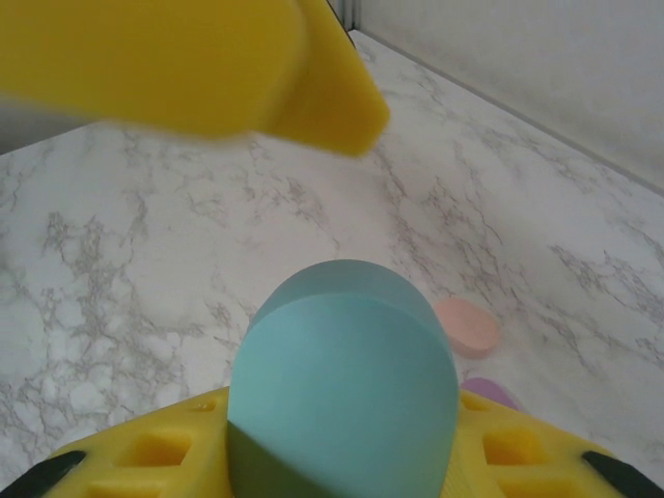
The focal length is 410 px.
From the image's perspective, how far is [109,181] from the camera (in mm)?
513

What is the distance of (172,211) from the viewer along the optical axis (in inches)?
18.84

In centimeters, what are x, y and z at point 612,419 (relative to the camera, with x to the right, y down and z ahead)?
(22.4, 13.7, 32.2)

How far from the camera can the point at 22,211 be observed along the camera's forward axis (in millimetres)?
482

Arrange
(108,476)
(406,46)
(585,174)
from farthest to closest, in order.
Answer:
(406,46) > (585,174) > (108,476)

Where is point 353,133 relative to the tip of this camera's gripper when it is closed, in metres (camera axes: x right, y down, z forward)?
(0.004, -0.067, 0.018)

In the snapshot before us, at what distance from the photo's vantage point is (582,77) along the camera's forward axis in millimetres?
520

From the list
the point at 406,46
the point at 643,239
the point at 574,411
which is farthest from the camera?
the point at 406,46

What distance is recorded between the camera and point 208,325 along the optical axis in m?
0.38

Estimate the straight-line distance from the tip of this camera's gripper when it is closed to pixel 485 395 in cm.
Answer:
25.2

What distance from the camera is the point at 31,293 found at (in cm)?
40.8

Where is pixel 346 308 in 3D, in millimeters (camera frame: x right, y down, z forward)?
(2, 9, 64)

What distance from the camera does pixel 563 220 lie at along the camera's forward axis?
0.46m

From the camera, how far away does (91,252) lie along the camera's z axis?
44.0cm

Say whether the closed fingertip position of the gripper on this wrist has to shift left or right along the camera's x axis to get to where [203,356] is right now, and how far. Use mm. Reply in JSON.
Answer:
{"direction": "left", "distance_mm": 118}

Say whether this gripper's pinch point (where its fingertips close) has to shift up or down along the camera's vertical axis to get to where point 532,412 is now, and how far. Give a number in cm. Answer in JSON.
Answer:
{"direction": "down", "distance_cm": 9.7}

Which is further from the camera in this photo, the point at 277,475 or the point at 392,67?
the point at 392,67

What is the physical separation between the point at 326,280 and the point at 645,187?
0.57 meters

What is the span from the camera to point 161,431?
0.228 ft

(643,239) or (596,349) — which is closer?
(596,349)

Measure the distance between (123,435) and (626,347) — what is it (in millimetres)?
422

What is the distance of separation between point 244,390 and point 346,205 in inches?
16.48

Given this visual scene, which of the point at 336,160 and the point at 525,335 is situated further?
the point at 336,160

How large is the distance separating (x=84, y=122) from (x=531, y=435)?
0.76m

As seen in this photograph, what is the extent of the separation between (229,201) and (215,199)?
0.02 meters

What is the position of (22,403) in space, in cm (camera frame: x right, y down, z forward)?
(-26.3, 13.0, 33.9)

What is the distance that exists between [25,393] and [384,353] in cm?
40.5
